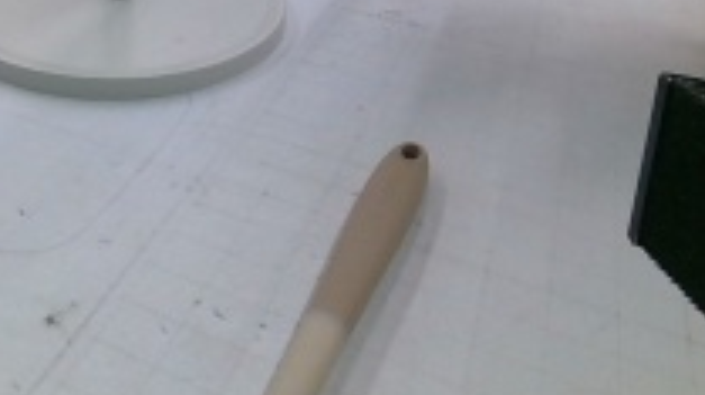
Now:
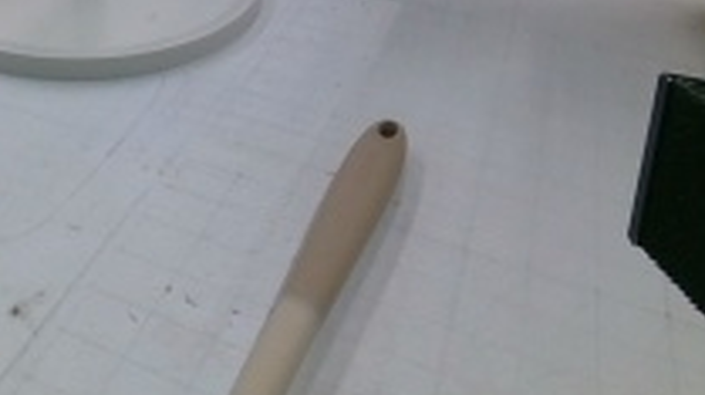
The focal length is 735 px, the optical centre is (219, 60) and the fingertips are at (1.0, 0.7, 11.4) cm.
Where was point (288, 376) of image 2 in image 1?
[315, 388]
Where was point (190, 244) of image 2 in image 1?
[218, 259]
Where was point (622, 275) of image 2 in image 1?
[643, 298]
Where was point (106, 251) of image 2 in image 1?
[137, 265]
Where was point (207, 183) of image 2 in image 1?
[234, 201]
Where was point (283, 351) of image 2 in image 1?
[310, 364]
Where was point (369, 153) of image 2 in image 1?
[392, 174]
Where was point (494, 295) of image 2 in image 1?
[515, 315]
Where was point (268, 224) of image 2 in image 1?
[294, 241]
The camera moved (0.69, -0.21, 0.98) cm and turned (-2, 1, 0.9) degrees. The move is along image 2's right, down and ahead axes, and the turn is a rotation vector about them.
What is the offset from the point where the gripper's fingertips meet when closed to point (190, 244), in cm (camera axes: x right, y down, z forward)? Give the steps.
Match in image 1: (218, 259)
Lens distortion: small
Corrected for the turn = (218, 259) rotated by (2, -1, -0.9) degrees = (208, 232)
Parallax in x = 208 - 190 = 18 px
Pixels from centre = 208 - 219 = -11 px
Depth = (focal length × move right - pixels from centre × move ahead) / parallax = (735 × 0.69 - (-11) × 0.98) / 18 = (507.15 - (-10.78)) / 18 = 517.93 / 18 = 28.8 cm
Right of the camera = (x - centre x) × depth / focal length = (190 - 219) × 28.8 / 735 = -1.1 cm
Down from the camera = (y - centre y) × depth / focal length = (244 - 60) × 28.8 / 735 = 7.2 cm
From the fingertips = (right, down, depth) - fingertips = (-1.1, 7.2, 28.8) - (1.0, 0.7, 11.4) = (-2.1, 6.5, 17.4) cm
Between the fingers? no
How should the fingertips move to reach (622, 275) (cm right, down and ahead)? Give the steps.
Match in image 1: (643, 298)
Lens distortion: small, but the shift is too small to rely on once the turn is undone
Depth ≈ 27.7 cm
Right of the camera = (x - centre x) × depth / focal length = (622 - 219) × 27.7 / 735 = 15.2 cm
Down from the camera = (y - centre y) × depth / focal length = (275 - 60) × 27.7 / 735 = 8.1 cm
From the fingertips = (right, down, depth) - fingertips = (15.2, 8.1, 27.7) - (1.0, 0.7, 11.4) = (14.2, 7.4, 16.3) cm
Between the fingers? no
